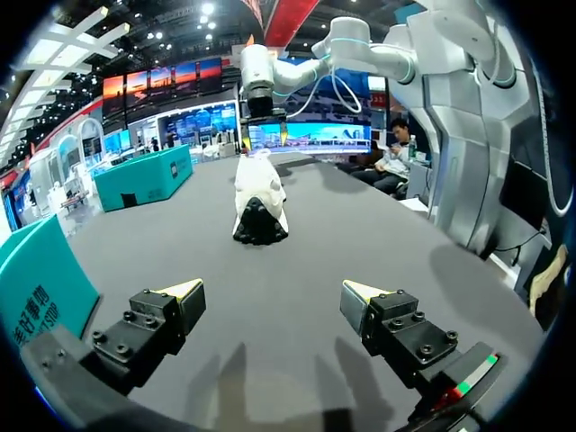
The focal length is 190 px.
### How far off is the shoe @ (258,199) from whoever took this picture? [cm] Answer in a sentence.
I'd say 26.4 cm.

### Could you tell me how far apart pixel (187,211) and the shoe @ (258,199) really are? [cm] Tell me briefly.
25.7 cm

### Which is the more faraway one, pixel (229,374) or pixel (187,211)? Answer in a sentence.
Pixel (187,211) lies farther out.

